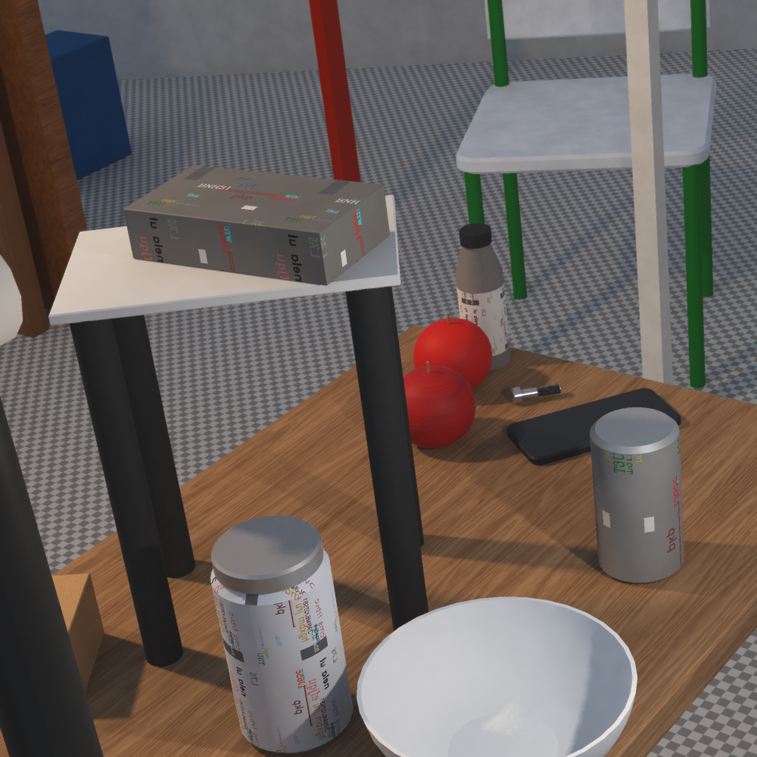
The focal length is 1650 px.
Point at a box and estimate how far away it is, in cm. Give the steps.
Pixel: (259, 223)
Opposite edges: (123, 211), (386, 238)
Apparent span = sqrt((386 - 123)^2 + (238 - 211)^2) = 264 px
Real span ≈ 18.4 cm
Distance = focal length * real span / apparent span = 1650 * 18.4 / 264 = 115.0 cm
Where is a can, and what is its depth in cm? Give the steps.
Pixel: (637, 494)
Opposite edges: (633, 407), (641, 582)
Apparent span = sqrt((641 - 633)^2 + (582 - 407)^2) = 175 px
Real span ≈ 13.3 cm
Distance = focal length * real span / apparent span = 1650 * 13.3 / 175 = 125.4 cm
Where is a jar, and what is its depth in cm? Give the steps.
Pixel: (281, 633)
Opposite edges: (224, 646), (339, 623)
Apparent span = sqrt((339 - 224)^2 + (646 - 623)^2) = 117 px
Real span ≈ 7.8 cm
Distance = focal length * real span / apparent span = 1650 * 7.8 / 117 = 110.0 cm
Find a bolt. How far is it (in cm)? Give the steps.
Pixel: (534, 392)
Opposite edges: (511, 396), (560, 388)
Apparent span = sqrt((560 - 511)^2 + (396 - 388)^2) = 50 px
Real span ≈ 4.6 cm
Distance = focal length * real span / apparent span = 1650 * 4.6 / 50 = 151.8 cm
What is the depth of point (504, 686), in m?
1.151
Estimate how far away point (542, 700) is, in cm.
113.9
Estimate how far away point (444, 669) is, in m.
1.153
